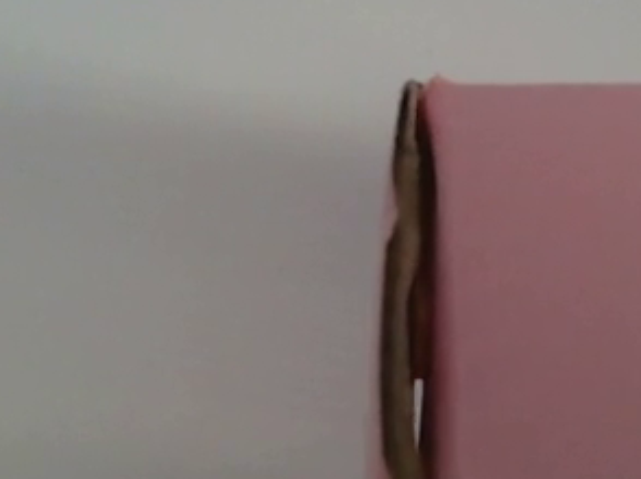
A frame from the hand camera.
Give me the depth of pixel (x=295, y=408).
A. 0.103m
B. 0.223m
B. 0.223m
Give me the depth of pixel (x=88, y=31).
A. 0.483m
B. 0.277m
B. 0.277m
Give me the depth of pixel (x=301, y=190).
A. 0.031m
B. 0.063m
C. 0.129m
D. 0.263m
D. 0.263m
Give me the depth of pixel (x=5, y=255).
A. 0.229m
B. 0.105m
A. 0.229m
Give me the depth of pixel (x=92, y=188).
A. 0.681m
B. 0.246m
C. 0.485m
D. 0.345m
B. 0.246m
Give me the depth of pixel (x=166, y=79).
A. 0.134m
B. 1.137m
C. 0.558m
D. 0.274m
D. 0.274m
